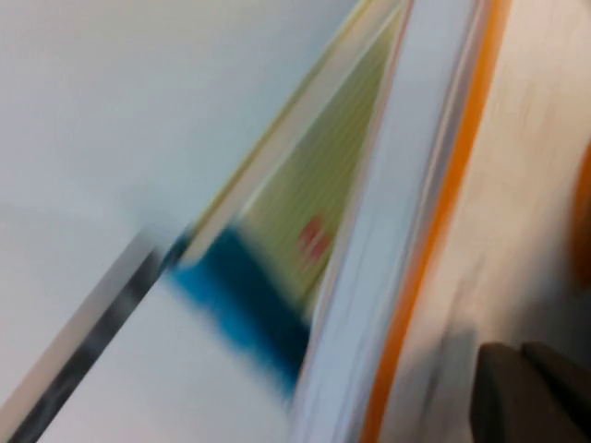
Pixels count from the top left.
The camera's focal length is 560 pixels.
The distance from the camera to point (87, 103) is 57.2cm.
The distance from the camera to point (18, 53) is 56.2cm.
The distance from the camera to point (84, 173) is 72.5cm.
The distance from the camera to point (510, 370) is 10.1cm.
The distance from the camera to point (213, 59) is 41.0cm.
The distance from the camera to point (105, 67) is 49.8cm.
